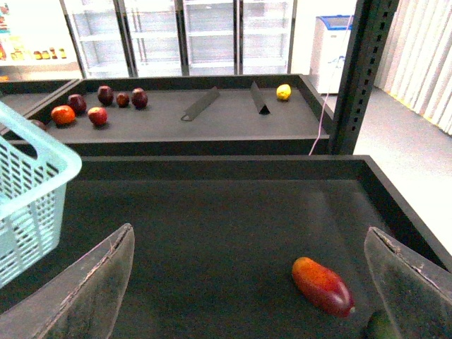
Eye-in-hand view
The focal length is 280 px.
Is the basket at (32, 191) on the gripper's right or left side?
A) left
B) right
A
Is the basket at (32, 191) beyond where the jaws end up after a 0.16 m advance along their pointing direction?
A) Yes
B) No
A
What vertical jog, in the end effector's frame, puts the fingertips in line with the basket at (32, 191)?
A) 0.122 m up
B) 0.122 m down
B
